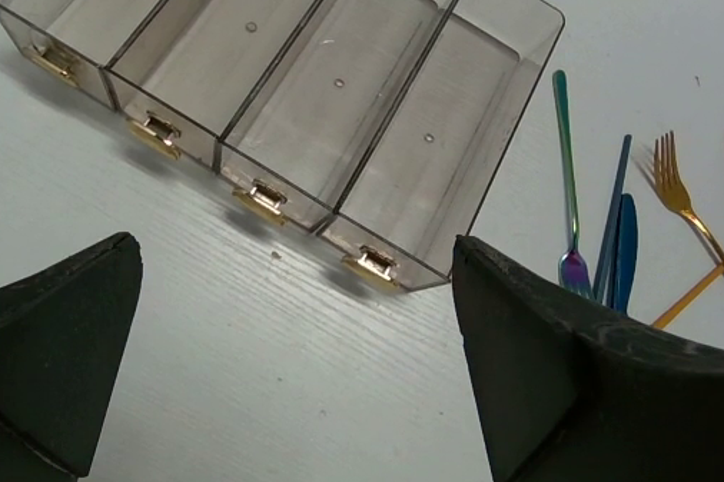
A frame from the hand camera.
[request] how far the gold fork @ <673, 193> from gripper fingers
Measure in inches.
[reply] 16.8 inches
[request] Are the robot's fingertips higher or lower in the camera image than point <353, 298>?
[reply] higher
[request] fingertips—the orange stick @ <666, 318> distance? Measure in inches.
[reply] 15.4 inches
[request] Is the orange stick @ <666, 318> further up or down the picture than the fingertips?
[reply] down
